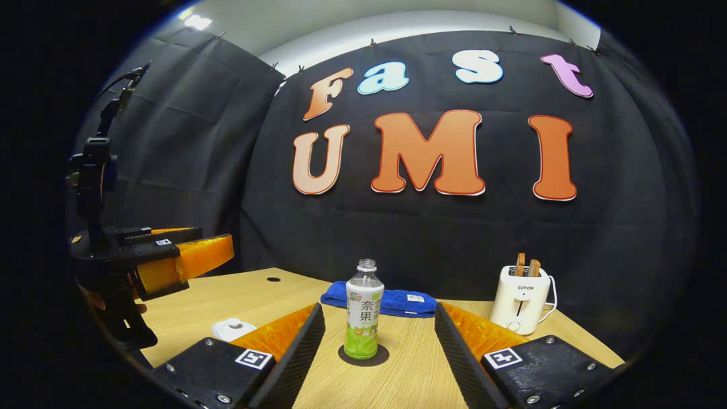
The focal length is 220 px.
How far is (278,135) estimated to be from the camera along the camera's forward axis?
3.180 ft

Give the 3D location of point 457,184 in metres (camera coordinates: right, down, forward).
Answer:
(0.255, -0.064, 0.547)

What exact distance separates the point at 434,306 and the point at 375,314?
279mm

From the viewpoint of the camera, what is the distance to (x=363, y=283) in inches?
10.77

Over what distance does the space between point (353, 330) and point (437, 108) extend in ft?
2.321

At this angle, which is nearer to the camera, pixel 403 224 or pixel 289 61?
pixel 403 224

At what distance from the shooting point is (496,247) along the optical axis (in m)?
0.490

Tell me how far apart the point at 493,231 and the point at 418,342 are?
14.78 inches

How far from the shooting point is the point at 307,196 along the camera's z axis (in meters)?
0.797

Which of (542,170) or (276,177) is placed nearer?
(542,170)

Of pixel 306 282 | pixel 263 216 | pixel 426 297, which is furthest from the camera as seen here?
pixel 263 216

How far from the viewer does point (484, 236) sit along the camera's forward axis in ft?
1.666

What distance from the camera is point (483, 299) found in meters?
0.493

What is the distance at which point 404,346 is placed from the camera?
0.305 m

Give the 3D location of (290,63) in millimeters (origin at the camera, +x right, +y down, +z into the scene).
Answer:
(-603, -1270, 1280)

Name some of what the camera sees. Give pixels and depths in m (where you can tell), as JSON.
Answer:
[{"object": "lidded teacup", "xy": [233, 328]}, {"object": "bottle", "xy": [364, 318], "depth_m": 0.263}, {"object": "folded blue towel", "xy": [402, 302], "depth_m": 0.494}, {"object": "table", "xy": [376, 402]}, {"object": "dark round coaster", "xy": [383, 358], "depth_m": 0.268}, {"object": "white toaster", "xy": [519, 298], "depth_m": 0.287}]

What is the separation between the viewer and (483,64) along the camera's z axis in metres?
0.558

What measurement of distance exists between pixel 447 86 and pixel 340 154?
1.569ft
